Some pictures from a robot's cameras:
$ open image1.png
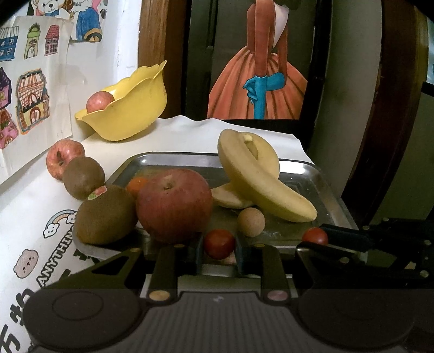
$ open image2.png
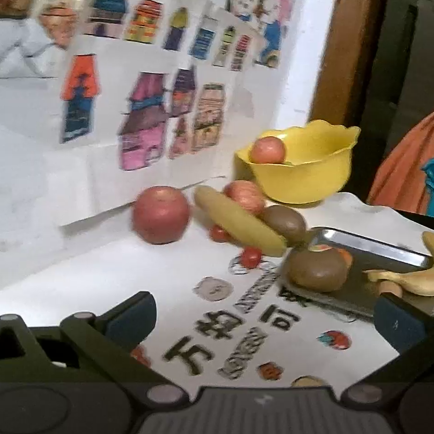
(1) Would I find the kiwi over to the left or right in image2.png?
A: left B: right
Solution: B
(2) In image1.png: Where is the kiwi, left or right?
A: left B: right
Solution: A
